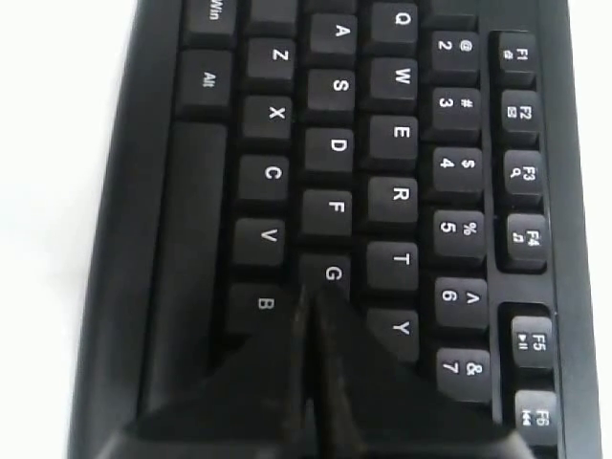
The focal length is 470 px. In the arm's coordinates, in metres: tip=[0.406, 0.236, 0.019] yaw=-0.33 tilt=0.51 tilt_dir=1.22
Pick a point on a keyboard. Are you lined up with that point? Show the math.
Keyboard: at (377, 148)
Spot straight below the gripper: (309, 338)
Error right in the image ≈ 0.019 m
Error up in the image ≈ 0.055 m
Image right, in the arm's axes = (cos(yaw), sin(yaw)) = (cos(-0.33), sin(-0.33)) = (0.946, -0.324)
Image up, in the arm's axes = (-sin(yaw), cos(yaw)) = (0.324, 0.946)
Move = error right · image right + error up · image up = 0.019 · (0.946, -0.324) + 0.055 · (0.324, 0.946) = (0.036, 0.046) m
New position = tip + move = (0.406, 0.236) + (0.036, 0.046) = (0.442, 0.282) m
Length of the move = √(0.036² + 0.046²) = 0.058 m
Lined up (within 0.02 m)? 0.058 ≥ 0.02, so no
